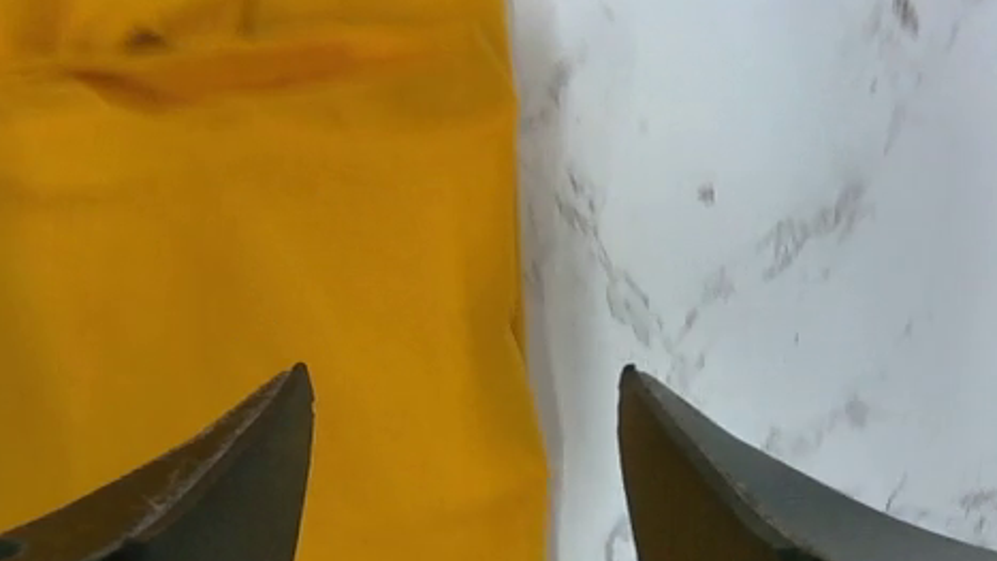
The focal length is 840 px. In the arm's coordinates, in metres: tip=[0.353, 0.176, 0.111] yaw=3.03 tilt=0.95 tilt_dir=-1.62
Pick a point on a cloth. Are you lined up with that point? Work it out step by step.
Cloth: at (171, 143)
Spot straight below the gripper: (497, 372)
Offset right in the picture ~ -0.092 m
Offset up in the picture ~ 0.067 m
Picture right, in the arm's axes = (cos(yaw), sin(yaw)) = (cos(3.03), sin(3.03)) = (-0.994, 0.111)
Picture up, in the arm's axes = (-sin(yaw), cos(yaw)) = (-0.111, -0.994)
Move = offset right * picture right + offset up * picture up = -0.092 * (-0.994, 0.111) + 0.067 * (-0.111, -0.994) = (0.084, -0.077) m
New position = tip + move = (0.353, 0.176) + (0.084, -0.077) = (0.437, 0.099) m
Length of the move = sqrt(0.084**2 + (-0.077)**2) = 0.114 m
Lined up (within 0.02 m)? 0.114 >= 0.02, so no
